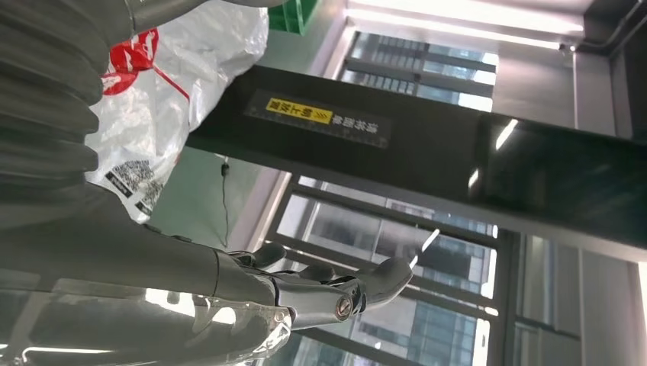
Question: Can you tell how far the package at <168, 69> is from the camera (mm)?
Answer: 300 mm

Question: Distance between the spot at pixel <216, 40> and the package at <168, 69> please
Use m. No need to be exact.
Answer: 0.07 m

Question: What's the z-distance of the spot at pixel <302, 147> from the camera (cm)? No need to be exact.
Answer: 41 cm

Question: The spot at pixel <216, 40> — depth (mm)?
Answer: 348 mm

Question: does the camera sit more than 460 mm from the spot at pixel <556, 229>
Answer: no

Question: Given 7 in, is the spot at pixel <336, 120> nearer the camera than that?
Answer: no

